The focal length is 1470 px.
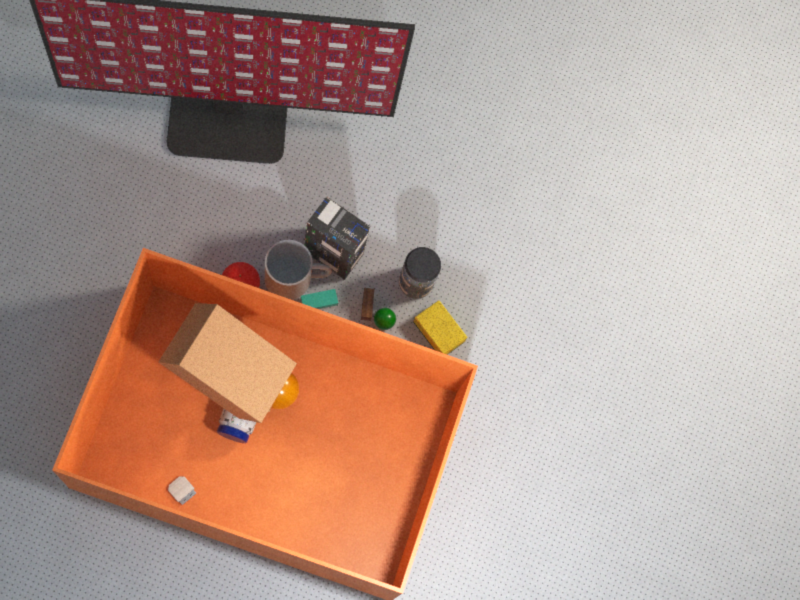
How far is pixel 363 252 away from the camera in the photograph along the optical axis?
2.725m

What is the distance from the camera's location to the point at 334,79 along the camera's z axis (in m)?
2.575

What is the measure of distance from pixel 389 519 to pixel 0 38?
1166mm

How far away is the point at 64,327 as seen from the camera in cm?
265.8

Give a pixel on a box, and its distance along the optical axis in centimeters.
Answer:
[336, 237], 256.5 centimeters

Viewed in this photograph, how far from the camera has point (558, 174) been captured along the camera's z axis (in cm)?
282.4

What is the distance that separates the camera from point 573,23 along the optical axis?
2909 mm

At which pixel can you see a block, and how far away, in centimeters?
(367, 304), 269.7 centimeters

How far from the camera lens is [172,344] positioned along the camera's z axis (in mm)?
2453

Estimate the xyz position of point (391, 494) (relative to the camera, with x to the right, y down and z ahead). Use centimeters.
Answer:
(-1.5, 34.8, 263.4)

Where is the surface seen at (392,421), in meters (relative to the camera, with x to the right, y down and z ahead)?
(-0.014, 0.220, 2.668)

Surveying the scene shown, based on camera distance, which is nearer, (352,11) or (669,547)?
(669,547)

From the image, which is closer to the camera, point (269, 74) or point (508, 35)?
point (269, 74)

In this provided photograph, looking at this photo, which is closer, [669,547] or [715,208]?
[669,547]

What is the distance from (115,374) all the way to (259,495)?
334 mm

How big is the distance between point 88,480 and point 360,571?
1.706ft

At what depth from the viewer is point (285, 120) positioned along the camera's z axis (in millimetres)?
2789

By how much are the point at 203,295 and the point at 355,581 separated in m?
0.581

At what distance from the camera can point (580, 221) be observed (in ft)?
9.200
